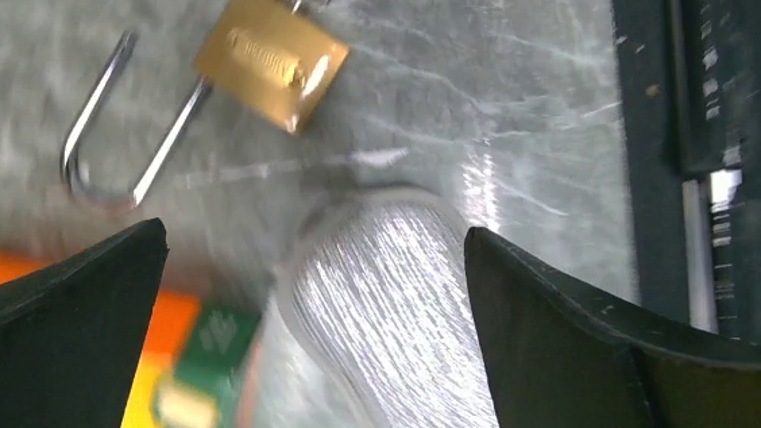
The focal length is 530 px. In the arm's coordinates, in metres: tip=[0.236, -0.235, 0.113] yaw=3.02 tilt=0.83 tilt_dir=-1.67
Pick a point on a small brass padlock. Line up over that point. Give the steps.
Small brass padlock: pixel (263, 51)
Going straight down, the gripper lands at: (328, 203)
Error right in the image ≈ -0.028 m
Error up in the image ≈ 0.066 m
Image right, in the arm's axes = (cos(yaw), sin(yaw)) = (cos(3.02), sin(3.02)) = (-0.993, 0.121)
Image up, in the arm's axes = (-sin(yaw), cos(yaw)) = (-0.121, -0.993)
Move = error right × image right + error up × image up = -0.028 × (-0.993, 0.121) + 0.066 × (-0.121, -0.993) = (0.020, -0.069) m
New position = tip + move = (0.236, -0.235) + (0.020, -0.069) = (0.256, -0.304) m
Length of the move = √(0.020² + (-0.069)²) = 0.072 m
Lined up to begin with (within 0.02 m)? 0.072 ≥ 0.02, so no
